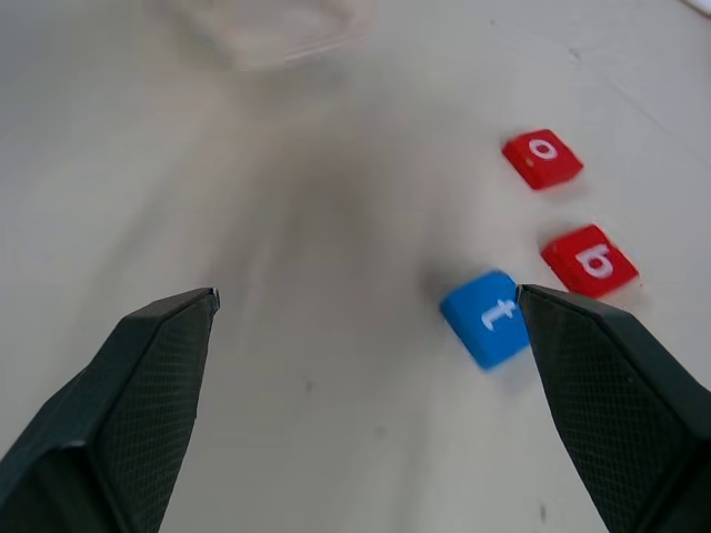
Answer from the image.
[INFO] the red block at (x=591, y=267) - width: 3.3 centimetres.
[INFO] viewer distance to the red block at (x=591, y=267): 20.0 centimetres.
